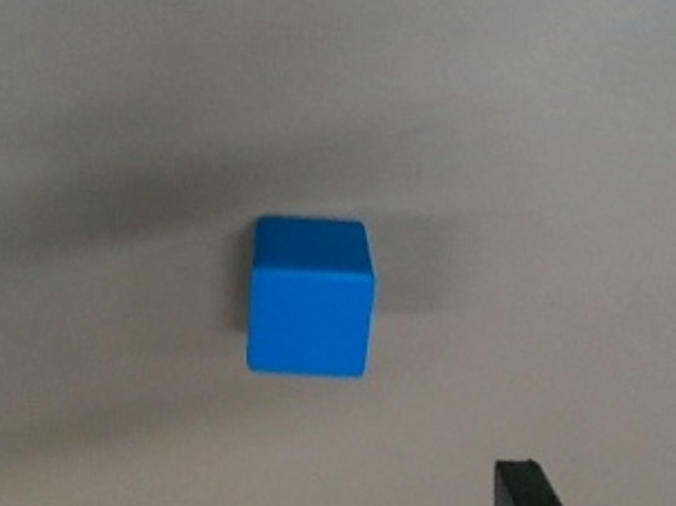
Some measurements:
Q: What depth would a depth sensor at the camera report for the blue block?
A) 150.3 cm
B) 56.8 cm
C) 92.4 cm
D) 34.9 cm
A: D) 34.9 cm
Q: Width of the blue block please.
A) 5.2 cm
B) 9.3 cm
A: A) 5.2 cm
